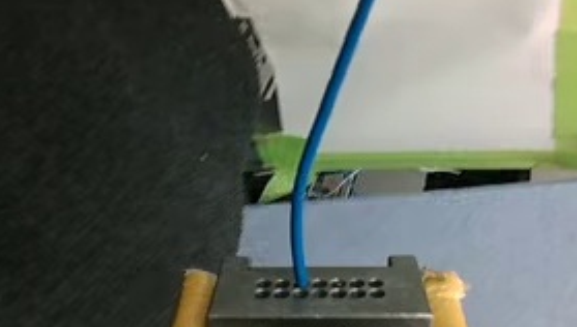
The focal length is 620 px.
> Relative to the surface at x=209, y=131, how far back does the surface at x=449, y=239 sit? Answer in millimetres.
98
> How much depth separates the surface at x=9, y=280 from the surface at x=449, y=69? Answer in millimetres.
153
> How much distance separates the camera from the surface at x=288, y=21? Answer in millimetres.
556
